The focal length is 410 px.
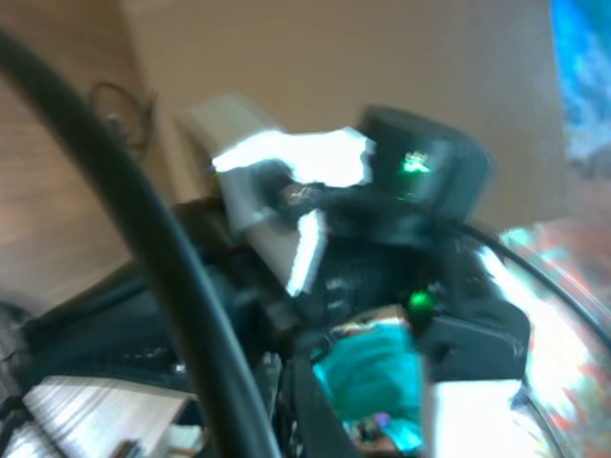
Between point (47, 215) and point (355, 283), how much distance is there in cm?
49.3

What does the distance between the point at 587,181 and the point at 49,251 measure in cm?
247.7

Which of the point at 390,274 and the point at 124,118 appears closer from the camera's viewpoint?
the point at 390,274

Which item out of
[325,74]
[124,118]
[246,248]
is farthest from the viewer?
[325,74]

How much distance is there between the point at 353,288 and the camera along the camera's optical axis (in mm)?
220

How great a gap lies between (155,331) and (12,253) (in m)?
0.425

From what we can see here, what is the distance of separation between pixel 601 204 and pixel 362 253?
2.509 m

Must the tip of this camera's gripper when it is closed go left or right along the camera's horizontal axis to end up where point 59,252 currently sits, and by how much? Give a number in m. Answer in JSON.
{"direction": "left", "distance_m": 0.332}

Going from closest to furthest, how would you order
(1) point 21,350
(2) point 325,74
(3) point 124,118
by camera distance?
(1) point 21,350 → (3) point 124,118 → (2) point 325,74

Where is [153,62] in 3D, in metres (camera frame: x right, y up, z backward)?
(-0.321, 0.350, -0.853)

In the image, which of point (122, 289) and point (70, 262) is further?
point (70, 262)

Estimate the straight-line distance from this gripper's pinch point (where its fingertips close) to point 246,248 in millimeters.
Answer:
94

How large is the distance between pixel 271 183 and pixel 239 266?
44 millimetres

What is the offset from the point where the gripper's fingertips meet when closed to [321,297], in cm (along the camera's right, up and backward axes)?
(1.3, 0.1, -10.9)

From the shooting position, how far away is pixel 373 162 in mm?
206

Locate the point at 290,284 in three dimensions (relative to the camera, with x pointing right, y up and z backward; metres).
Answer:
(-0.007, -0.025, -0.184)

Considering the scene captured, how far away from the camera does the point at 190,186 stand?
0.919 metres

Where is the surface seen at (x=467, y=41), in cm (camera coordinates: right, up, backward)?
(29.3, 34.0, -75.6)

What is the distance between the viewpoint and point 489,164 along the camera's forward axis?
0.212 meters

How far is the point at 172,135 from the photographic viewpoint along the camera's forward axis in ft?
2.905

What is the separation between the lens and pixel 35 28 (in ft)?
1.896

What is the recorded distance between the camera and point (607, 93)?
2.091m

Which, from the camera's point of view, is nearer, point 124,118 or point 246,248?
point 246,248

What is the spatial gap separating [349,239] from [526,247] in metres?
2.416

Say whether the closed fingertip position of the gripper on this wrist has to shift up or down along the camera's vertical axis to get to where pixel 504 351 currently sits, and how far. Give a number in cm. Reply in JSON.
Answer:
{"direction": "down", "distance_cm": 3.3}

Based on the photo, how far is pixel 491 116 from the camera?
0.782 m

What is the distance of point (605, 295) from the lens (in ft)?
7.594
